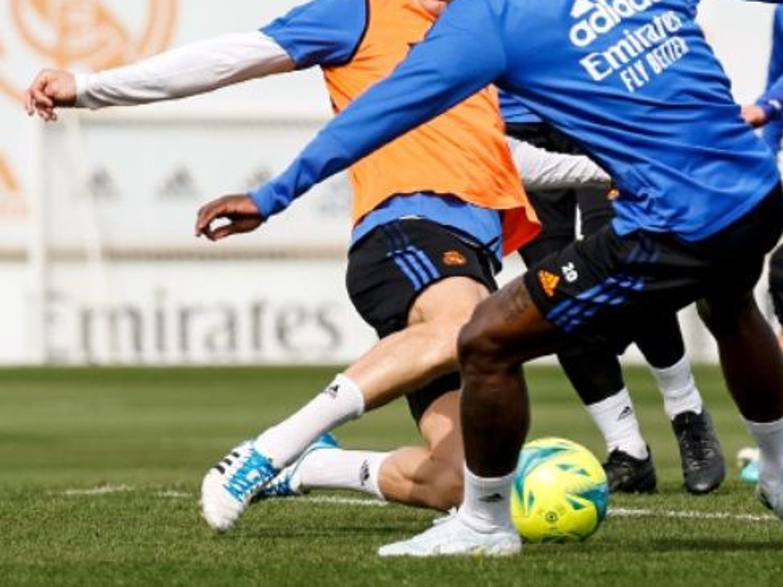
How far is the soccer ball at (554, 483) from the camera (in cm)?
1573.8
